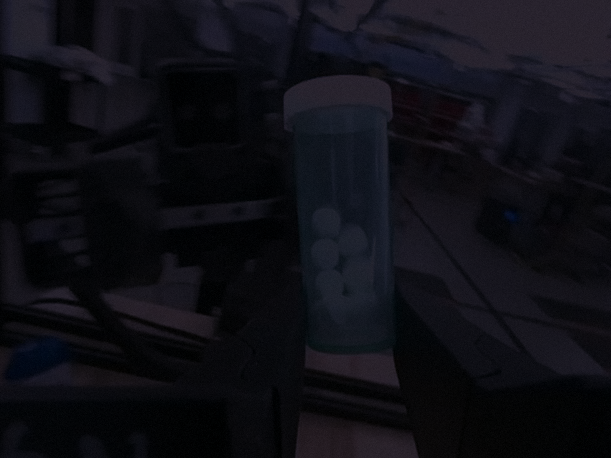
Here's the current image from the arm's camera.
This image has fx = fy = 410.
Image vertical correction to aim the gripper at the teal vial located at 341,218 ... Up
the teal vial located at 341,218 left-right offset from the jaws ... Left by 0.1 cm
